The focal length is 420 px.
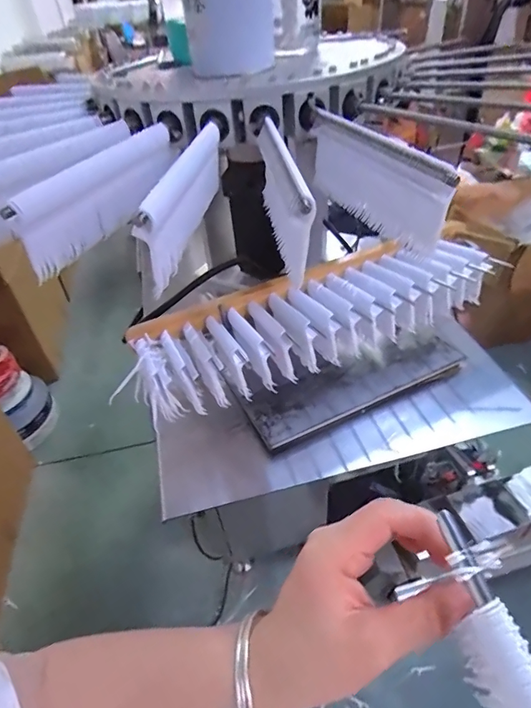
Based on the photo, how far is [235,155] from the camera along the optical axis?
637mm

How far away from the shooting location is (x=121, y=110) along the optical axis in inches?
18.75

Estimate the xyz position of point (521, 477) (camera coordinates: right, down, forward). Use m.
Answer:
(0.680, 0.329, 1.135)

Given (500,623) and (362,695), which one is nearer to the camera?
(500,623)

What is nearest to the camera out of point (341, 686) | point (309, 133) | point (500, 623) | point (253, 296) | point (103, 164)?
point (500, 623)

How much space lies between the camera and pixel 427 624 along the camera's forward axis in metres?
0.203

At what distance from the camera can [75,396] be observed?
1840 mm

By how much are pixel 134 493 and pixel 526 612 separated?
1.337m

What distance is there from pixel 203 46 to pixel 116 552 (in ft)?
4.869

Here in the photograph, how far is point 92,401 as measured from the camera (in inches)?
71.67

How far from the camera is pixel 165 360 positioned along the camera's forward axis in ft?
1.492

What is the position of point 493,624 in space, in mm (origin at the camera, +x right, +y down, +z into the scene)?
(95, 112, 178)

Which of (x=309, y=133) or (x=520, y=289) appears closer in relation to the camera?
(x=309, y=133)

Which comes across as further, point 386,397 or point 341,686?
point 386,397

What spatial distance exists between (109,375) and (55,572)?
0.785 metres

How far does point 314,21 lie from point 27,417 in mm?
1638

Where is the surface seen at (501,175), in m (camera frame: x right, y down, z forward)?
(1.195, -0.904, 2.145)

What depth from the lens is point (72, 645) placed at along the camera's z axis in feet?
0.982

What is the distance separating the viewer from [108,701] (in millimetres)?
284

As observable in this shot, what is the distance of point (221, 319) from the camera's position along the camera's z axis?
1.704 ft

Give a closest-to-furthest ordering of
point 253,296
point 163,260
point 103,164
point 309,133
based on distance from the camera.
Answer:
point 163,260, point 103,164, point 309,133, point 253,296

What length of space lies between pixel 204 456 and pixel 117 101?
951mm

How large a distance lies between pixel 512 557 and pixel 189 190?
1248mm
